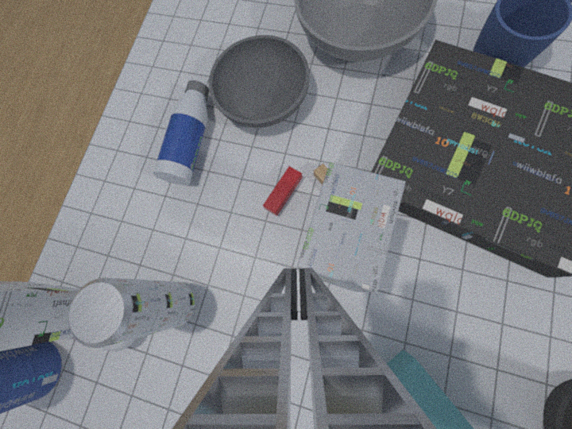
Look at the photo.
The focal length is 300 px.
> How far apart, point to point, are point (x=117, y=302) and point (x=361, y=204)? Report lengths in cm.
20.1
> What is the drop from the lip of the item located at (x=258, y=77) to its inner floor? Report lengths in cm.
3.3
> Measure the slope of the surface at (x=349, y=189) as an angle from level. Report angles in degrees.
0
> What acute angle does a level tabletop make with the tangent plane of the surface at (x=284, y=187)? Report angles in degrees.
1
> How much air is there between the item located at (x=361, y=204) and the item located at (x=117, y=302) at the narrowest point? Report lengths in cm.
13.4
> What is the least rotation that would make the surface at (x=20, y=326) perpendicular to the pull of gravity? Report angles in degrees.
90
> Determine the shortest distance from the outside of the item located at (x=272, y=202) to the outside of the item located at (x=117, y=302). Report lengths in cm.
13.1
